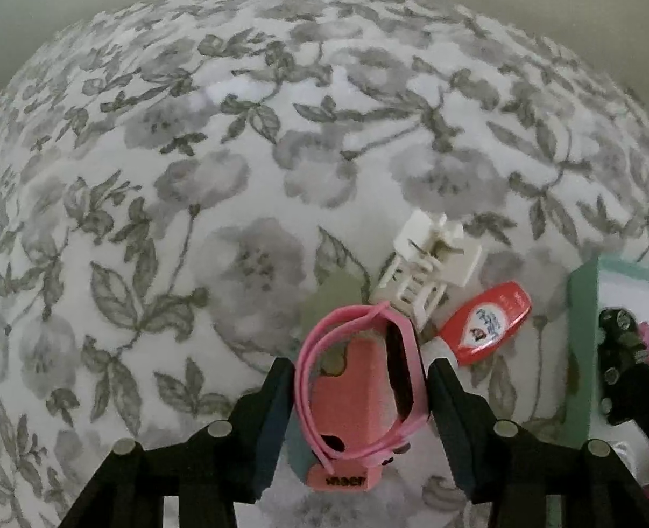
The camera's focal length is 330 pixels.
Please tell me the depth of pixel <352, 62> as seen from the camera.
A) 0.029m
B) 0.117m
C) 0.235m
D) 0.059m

C

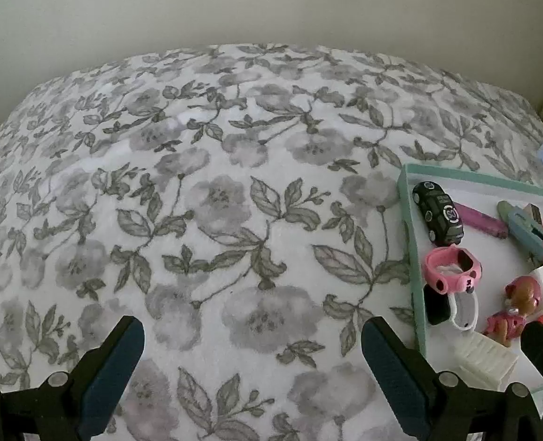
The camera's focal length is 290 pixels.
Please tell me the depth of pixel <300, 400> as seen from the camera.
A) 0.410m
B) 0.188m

B

